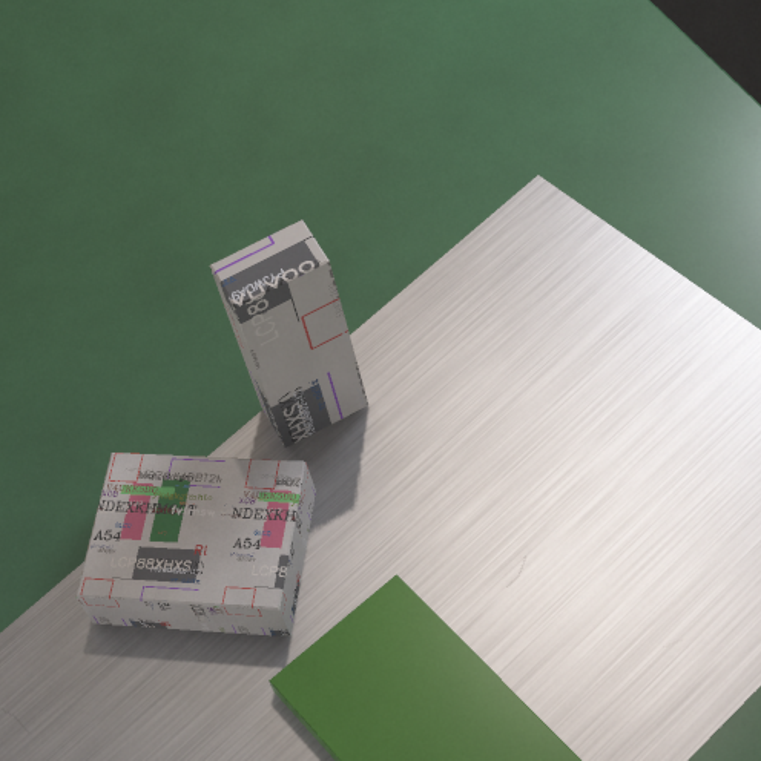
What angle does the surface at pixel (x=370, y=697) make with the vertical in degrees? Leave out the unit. 90
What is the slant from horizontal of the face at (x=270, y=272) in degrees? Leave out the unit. 0
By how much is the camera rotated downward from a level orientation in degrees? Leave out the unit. 56
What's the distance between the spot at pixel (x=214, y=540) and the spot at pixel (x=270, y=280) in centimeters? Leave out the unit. 10.9
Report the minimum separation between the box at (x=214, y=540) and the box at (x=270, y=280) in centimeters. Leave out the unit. 2.0
